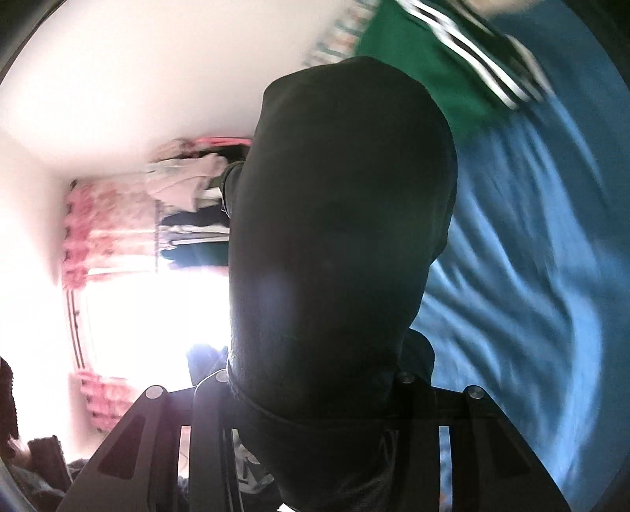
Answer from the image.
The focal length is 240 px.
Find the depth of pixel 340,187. 71 millimeters, roughly.
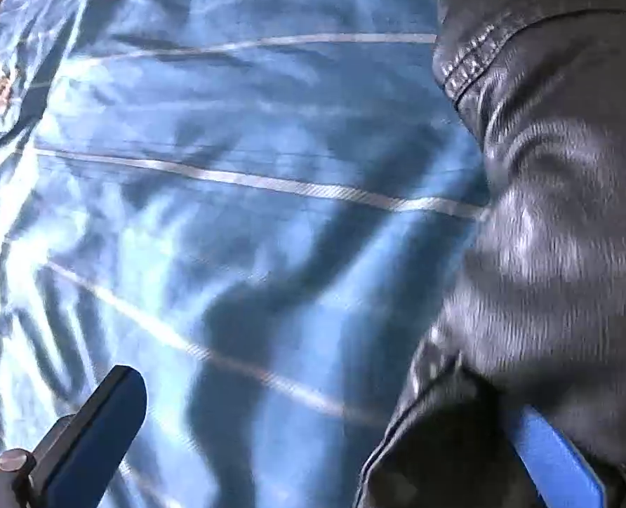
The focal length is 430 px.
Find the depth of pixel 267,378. 144 millimeters, roughly.
